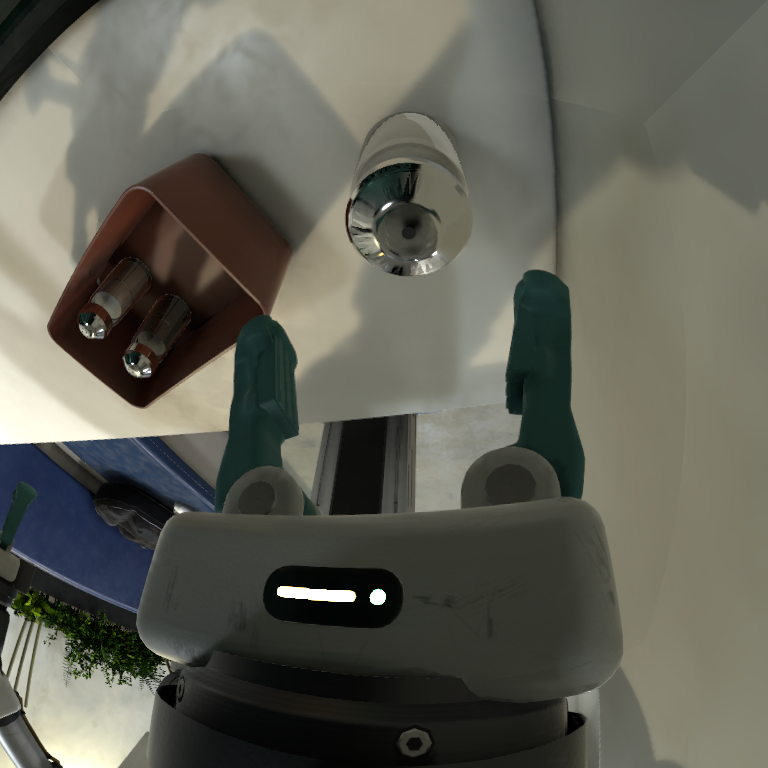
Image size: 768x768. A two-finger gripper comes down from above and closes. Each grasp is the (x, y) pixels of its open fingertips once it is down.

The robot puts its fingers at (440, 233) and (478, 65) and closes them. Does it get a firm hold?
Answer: No

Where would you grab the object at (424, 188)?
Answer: [[328, 205], [490, 209]]

